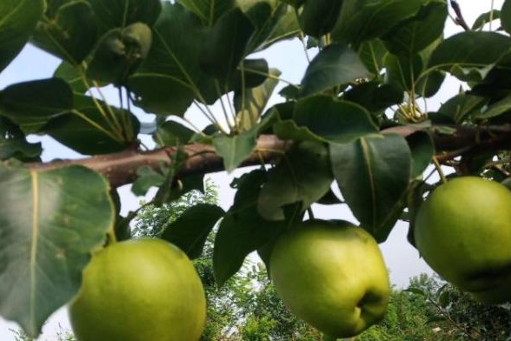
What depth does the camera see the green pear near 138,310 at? ~483mm
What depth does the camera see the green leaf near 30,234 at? ~404mm
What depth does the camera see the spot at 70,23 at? ~504mm
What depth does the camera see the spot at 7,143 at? ~537mm
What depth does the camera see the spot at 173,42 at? ~549mm
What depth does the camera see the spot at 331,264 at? ~535mm
